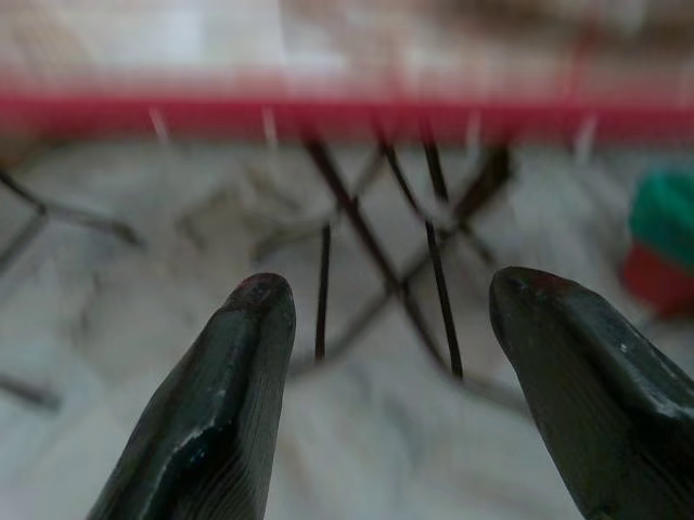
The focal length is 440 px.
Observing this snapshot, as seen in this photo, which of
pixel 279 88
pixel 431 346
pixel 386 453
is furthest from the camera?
pixel 386 453

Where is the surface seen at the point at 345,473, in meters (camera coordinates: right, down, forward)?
(-0.004, 0.424, 0.819)

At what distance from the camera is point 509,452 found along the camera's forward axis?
85.2 cm

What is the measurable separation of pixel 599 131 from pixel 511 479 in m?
0.840

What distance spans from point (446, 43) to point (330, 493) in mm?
809

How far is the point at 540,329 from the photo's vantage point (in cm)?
7.8

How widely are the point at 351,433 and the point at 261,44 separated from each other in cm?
80.5

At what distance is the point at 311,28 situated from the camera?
0.231 m

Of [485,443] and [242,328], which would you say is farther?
[485,443]

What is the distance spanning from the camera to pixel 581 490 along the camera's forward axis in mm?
70

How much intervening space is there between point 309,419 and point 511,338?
860 mm

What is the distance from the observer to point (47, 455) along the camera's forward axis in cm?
82.4

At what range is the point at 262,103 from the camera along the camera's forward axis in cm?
17.4

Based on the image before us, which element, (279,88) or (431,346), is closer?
(279,88)

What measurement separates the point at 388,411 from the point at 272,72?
82.7cm

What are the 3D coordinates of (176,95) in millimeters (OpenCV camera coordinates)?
(-69, -62, 174)

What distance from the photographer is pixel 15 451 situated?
0.830m

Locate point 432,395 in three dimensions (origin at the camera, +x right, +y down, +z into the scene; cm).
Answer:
(18.0, 30.9, 92.1)

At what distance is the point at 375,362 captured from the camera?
3.205 ft

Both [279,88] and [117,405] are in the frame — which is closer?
[279,88]

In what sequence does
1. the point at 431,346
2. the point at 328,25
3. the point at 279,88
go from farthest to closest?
the point at 431,346
the point at 328,25
the point at 279,88

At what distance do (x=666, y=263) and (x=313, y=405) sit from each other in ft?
2.860

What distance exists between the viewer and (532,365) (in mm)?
83
